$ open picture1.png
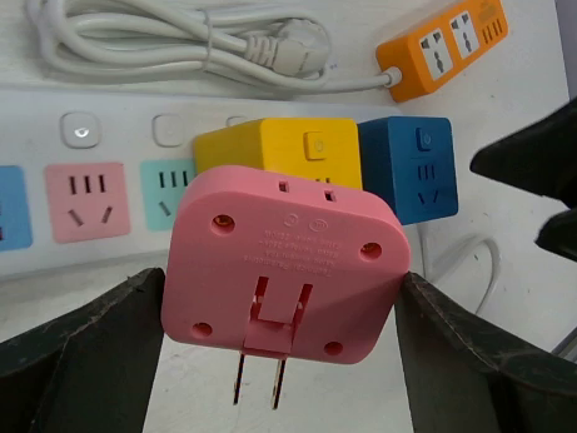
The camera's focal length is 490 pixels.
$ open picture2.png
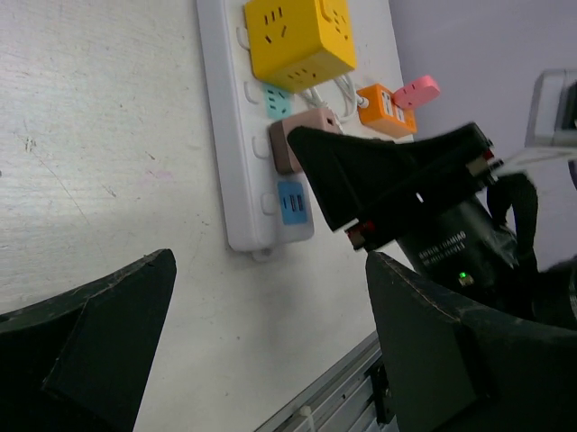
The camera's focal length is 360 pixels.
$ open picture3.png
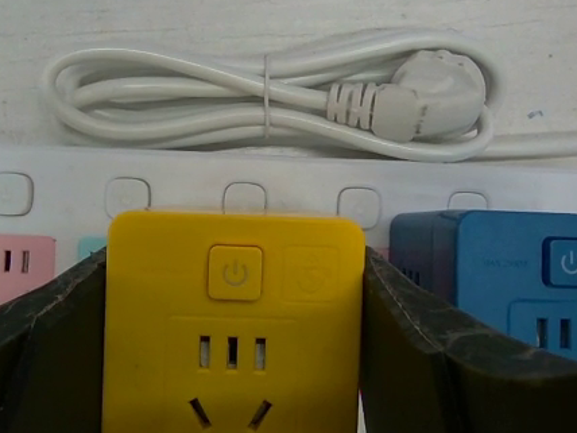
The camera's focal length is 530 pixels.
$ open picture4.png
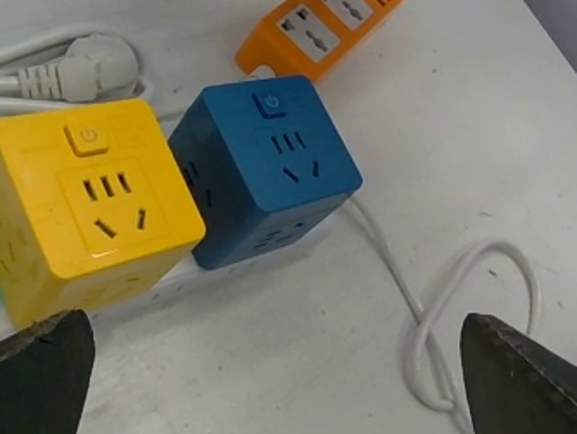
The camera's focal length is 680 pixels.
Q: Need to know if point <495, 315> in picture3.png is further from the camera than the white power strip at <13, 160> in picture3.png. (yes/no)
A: no
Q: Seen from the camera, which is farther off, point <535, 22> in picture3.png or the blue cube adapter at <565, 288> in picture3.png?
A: point <535, 22> in picture3.png
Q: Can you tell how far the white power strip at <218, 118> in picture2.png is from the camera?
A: 25.1cm
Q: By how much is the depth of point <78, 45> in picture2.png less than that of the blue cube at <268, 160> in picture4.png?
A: 7.9cm
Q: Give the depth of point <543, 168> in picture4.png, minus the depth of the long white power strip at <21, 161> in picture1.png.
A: 33.4cm
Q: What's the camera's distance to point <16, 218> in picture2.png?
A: 16.1cm
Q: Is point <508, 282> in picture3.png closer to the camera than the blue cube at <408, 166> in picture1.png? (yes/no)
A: yes
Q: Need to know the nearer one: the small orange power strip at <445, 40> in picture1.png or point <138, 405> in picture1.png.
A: point <138, 405> in picture1.png
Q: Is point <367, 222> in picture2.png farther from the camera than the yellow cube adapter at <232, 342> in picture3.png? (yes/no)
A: yes
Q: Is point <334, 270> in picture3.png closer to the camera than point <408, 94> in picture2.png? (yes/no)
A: yes
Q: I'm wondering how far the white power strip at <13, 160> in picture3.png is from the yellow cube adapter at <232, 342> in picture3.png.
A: 11.0cm
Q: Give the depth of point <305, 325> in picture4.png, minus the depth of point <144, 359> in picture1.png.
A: 22.7cm
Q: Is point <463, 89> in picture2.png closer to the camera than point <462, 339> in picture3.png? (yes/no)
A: no
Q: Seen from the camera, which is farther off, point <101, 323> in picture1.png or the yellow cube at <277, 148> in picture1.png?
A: the yellow cube at <277, 148> in picture1.png
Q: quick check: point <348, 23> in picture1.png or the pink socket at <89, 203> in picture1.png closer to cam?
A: the pink socket at <89, 203> in picture1.png
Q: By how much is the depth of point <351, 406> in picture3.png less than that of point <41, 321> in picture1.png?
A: 10.9cm
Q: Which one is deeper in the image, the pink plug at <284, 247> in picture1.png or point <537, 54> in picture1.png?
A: point <537, 54> in picture1.png
